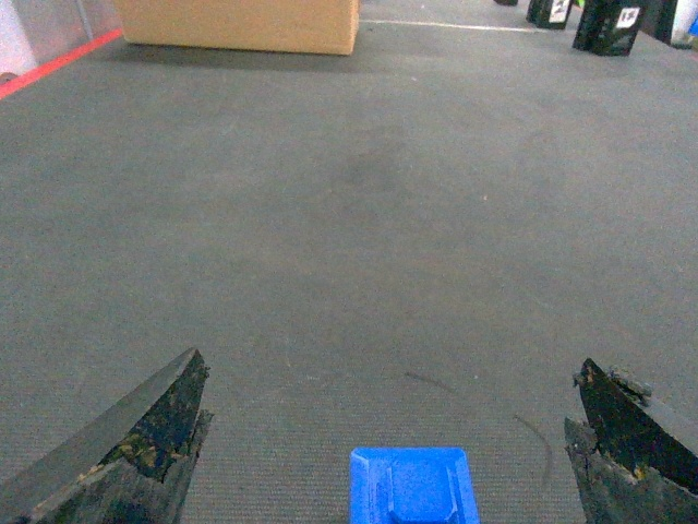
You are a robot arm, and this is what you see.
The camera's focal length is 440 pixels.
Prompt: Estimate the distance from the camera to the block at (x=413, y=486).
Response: 14.2 cm

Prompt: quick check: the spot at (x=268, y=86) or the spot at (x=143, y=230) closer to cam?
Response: the spot at (x=143, y=230)

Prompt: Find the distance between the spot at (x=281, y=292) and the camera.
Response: 34.2 cm

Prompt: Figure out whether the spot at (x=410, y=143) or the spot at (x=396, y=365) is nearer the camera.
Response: the spot at (x=396, y=365)

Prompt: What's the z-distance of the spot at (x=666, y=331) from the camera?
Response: 32.6 cm

